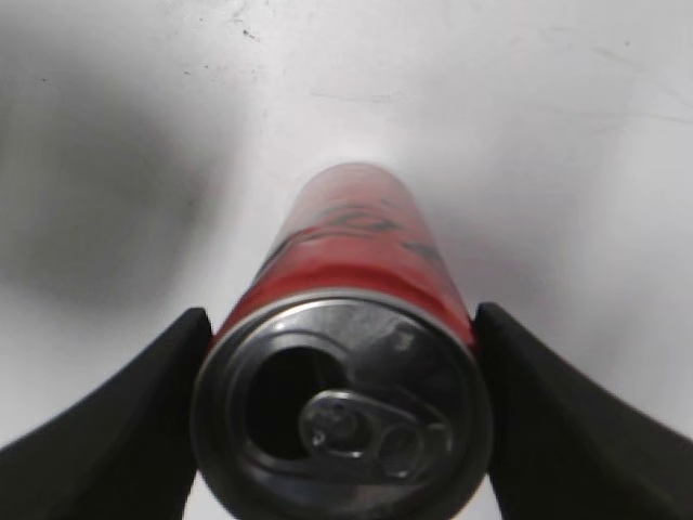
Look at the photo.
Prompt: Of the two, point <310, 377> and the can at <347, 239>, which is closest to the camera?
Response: Point <310, 377>.

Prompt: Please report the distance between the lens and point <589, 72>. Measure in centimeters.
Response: Around 21.1 centimeters.

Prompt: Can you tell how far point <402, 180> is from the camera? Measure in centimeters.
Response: Around 22.4 centimeters.

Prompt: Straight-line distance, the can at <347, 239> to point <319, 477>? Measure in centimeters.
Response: Around 4.6 centimeters.

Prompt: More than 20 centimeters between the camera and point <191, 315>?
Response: No.

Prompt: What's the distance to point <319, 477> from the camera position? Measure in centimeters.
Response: Around 9.3 centimeters.

